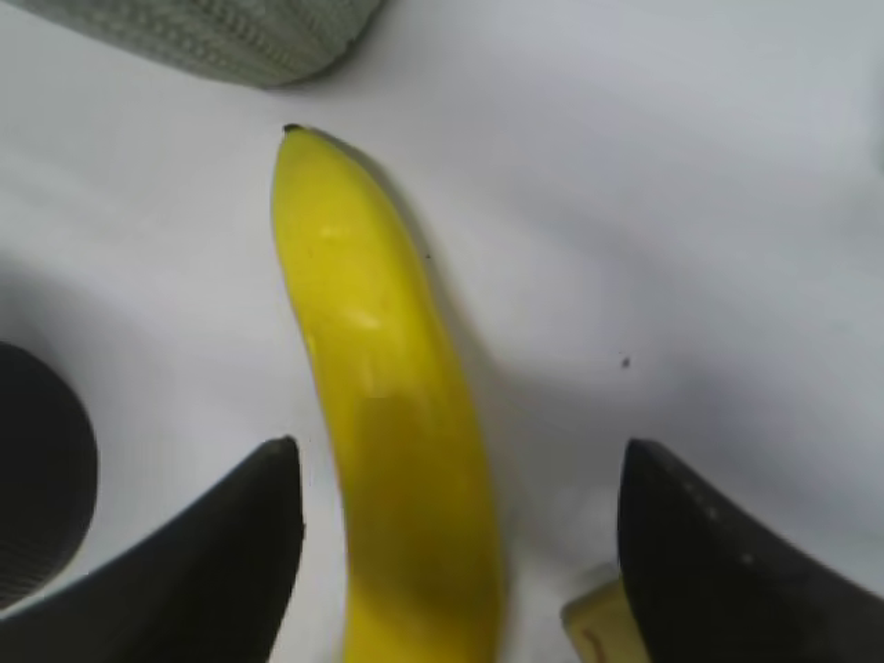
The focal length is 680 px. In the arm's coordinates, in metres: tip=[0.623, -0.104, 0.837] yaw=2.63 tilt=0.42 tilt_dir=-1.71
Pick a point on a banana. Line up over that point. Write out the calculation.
Banana: at (424, 562)
Going straight down, the gripper lands at: (480, 463)
Gap right in the image ≈ -0.011 m
Gap up in the image ≈ -0.021 m
Image right, in the arm's axes = (cos(yaw), sin(yaw)) = (cos(2.63), sin(2.63)) = (-0.872, 0.490)
Image up, in the arm's axes = (-sin(yaw), cos(yaw)) = (-0.490, -0.872)
Move = gap right × image right + gap up × image up = -0.011 × (-0.872, 0.490) + (-0.021) × (-0.490, -0.872) = (0.020, 0.013) m
New position = tip + move = (0.623, -0.104) + (0.020, 0.013) = (0.643, -0.091) m
Length of the move = √(0.020² + 0.013²) = 0.024 m
Already lined up (within 0.02 m)? 0.024 ≥ 0.02, so no
